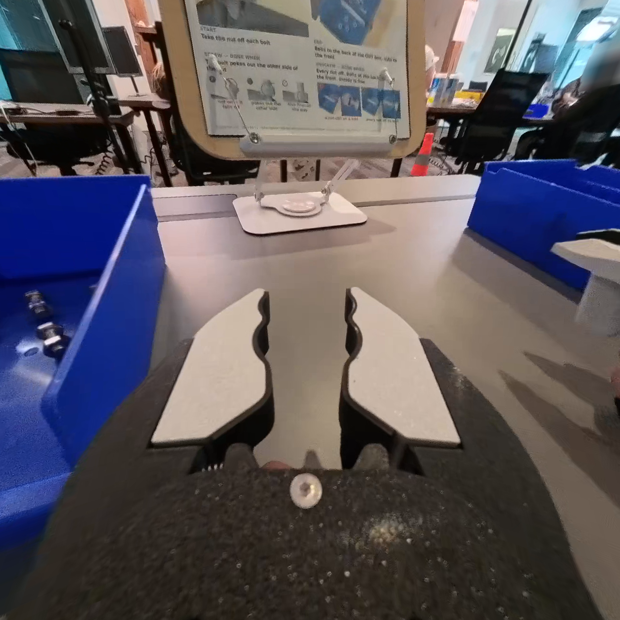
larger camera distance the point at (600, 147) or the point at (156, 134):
The point at (600, 147).
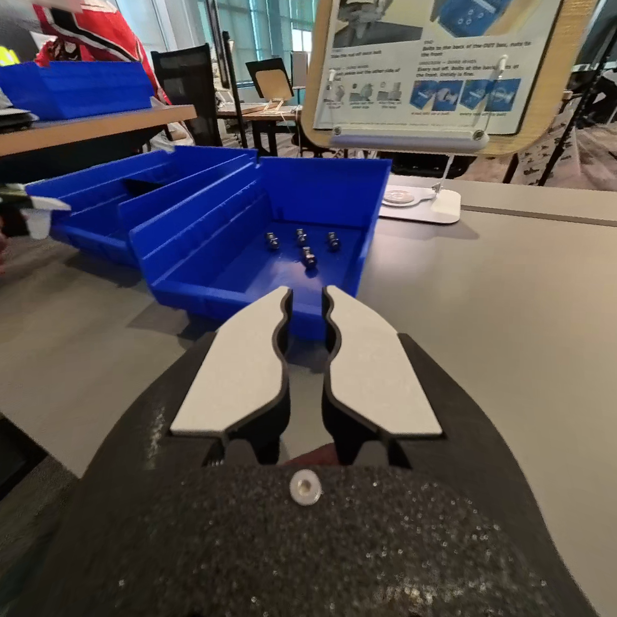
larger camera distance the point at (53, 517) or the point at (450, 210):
The point at (53, 517).
